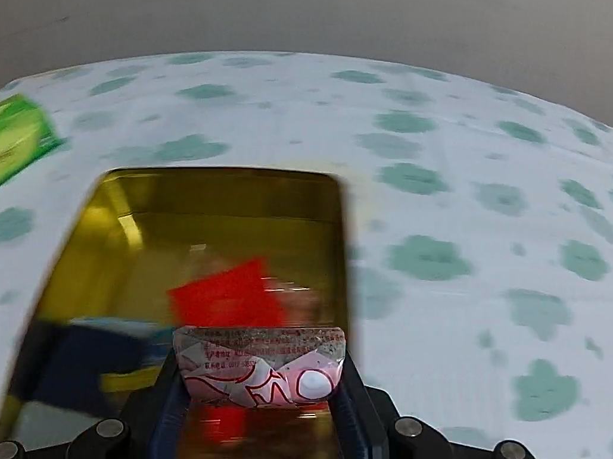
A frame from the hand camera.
Starting at the green tissue pack in the picture, would you move down or up to reach the red packet at (230, 299)?

down

which direction does the pink snack packet at (230, 365) need to be dragged to reach the green tissue pack, right or left?

left

relative to the green tissue pack, is the red packet at (230, 299) left or right in the picture?

right

If the fingers spread to 3.5 centimetres, is the pink snack packet at (230, 365) too wide for them?

No

Relative to where the pink snack packet at (230, 365) is in the frame, is the green tissue pack up or down?

up

Tell me whether the red packet at (230, 299) has to head closer to the camera or farther from the camera to reach the pink snack packet at (230, 365).

closer

camera-relative depth of the green tissue pack versus the pink snack packet at (230, 365): farther or closer?

farther

